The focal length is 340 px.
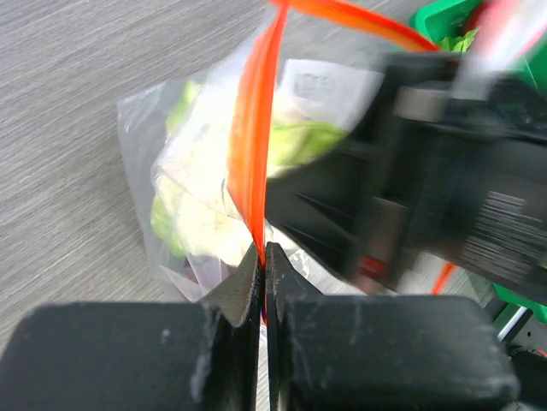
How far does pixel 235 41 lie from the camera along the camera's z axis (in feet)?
1.053

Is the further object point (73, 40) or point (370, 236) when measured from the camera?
point (73, 40)

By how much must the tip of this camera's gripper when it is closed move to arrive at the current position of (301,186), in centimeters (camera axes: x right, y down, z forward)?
(1.7, -2.9, 2.0)

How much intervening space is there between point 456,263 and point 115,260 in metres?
0.252

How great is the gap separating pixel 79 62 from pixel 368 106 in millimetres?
262

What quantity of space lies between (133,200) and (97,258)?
5.4cm

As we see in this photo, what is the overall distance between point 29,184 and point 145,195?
3.38 inches

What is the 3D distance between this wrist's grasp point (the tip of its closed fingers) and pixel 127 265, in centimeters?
18.0

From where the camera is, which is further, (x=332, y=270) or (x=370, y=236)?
(x=332, y=270)

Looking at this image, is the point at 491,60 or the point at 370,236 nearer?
the point at 491,60

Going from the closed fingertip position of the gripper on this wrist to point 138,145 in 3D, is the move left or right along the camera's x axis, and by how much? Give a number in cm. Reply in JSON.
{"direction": "left", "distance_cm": 11.3}

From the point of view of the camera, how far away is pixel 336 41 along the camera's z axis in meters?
0.360

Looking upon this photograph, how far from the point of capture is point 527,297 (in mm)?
113

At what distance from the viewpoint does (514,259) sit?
0.108 metres

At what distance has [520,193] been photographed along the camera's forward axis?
0.344ft

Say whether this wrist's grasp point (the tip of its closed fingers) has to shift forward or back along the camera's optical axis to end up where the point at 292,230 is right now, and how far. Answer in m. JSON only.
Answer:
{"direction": "forward", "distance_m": 0.034}

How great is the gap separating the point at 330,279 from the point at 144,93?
0.802ft

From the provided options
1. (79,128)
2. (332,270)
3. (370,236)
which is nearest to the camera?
(370,236)

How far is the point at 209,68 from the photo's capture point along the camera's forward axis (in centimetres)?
31.1

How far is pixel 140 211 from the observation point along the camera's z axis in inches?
11.23

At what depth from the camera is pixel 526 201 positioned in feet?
0.340

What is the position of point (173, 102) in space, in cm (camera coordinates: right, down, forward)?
(-9.0, -9.4, 29.9)

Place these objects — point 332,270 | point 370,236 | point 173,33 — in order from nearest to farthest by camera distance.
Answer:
point 370,236 → point 332,270 → point 173,33

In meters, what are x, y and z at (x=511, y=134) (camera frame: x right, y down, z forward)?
(0.077, -0.024, 0.108)

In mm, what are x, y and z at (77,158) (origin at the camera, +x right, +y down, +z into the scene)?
(-160, -39, 271)

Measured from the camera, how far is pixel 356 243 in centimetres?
14.6

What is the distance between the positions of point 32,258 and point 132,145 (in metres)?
0.117
